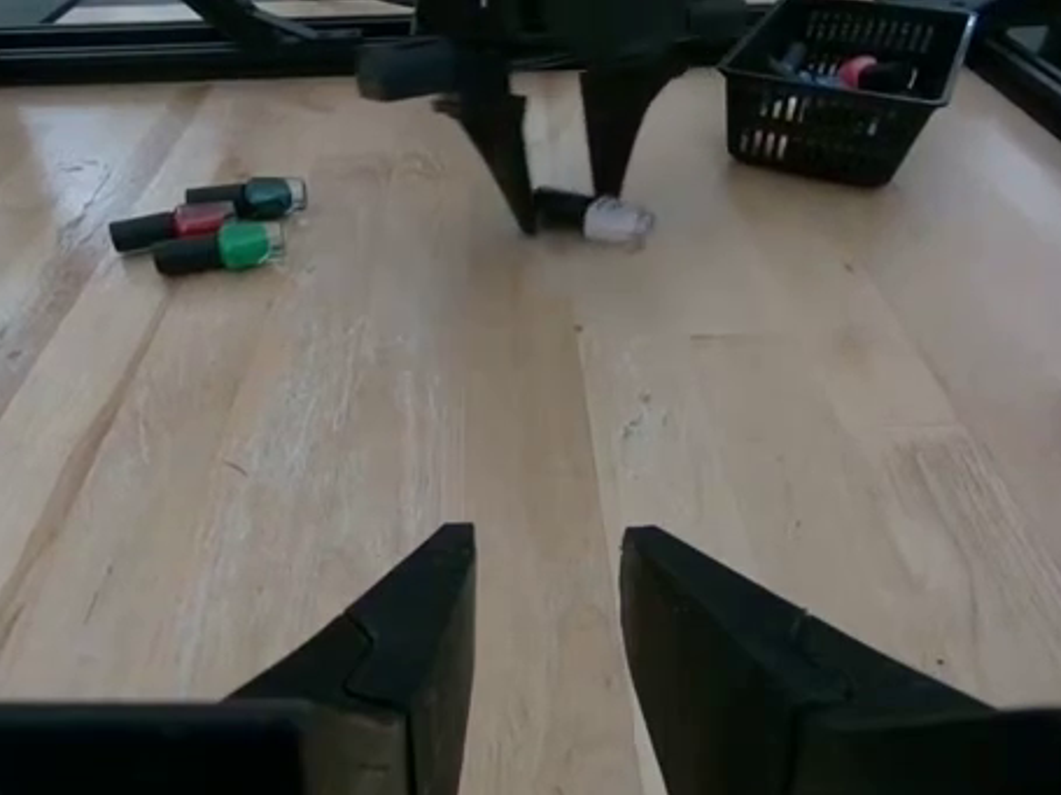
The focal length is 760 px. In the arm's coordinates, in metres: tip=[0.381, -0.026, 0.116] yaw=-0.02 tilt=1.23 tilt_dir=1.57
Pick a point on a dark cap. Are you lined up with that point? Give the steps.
Dark cap: pixel (136, 231)
Going straight down, the gripper lands: below the picture
Offset right in the picture ≈ -0.184 m
Offset up in the picture ≈ 0.274 m
Picture right, in the arm's axes = (cos(yaw), sin(yaw)) = (cos(-0.02), sin(-0.02)) = (1.000, -0.020)
Picture up, in the arm's axes = (-sin(yaw), cos(yaw)) = (0.020, 1.000)
Move = offset right × picture right + offset up × picture up = -0.184 × (1.000, -0.020) + 0.274 × (0.020, 1.000) = (-0.179, 0.278) m
New position = tip + move = (0.381, -0.026) + (-0.179, 0.278) = (0.202, 0.252) m
Distance to move = √((-0.179)² + 0.278²) = 0.331 m
Lined up (within 0.02 m)? 0.331 ≥ 0.02, so no
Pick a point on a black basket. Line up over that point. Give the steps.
Black basket: pixel (817, 129)
Going straight down, the gripper lands: below the picture
Offset right in the picture ≈ 0.164 m
Offset up in the picture ≈ 0.328 m
Picture right, in the arm's axes = (cos(yaw), sin(yaw)) = (cos(-0.02), sin(-0.02)) = (1.000, -0.020)
Picture up, in the arm's axes = (-sin(yaw), cos(yaw)) = (0.020, 1.000)
Move = offset right × picture right + offset up × picture up = 0.164 × (1.000, -0.020) + 0.328 × (0.020, 1.000) = (0.171, 0.325) m
New position = tip + move = (0.381, -0.026) + (0.171, 0.325) = (0.552, 0.299) m
Distance to move = √(0.171² + 0.325²) = 0.367 m
Lined up to begin with (within 0.02 m)? 0.367 ≥ 0.02, so no
